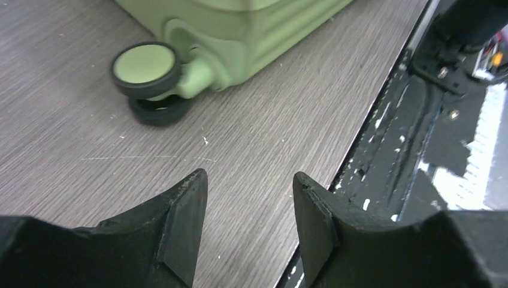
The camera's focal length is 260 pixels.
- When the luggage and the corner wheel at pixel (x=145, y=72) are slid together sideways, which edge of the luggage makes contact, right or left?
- Left.
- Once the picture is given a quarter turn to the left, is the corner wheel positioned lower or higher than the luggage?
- Lower.
